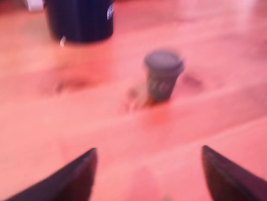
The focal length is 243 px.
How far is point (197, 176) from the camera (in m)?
0.172
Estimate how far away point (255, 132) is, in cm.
20.5
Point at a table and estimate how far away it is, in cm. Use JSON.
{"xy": [244, 99], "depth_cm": 23.6}
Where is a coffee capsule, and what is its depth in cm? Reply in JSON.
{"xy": [163, 75], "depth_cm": 19.8}
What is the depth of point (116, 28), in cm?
32.9
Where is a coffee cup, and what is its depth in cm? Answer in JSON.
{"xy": [78, 3], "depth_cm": 25.9}
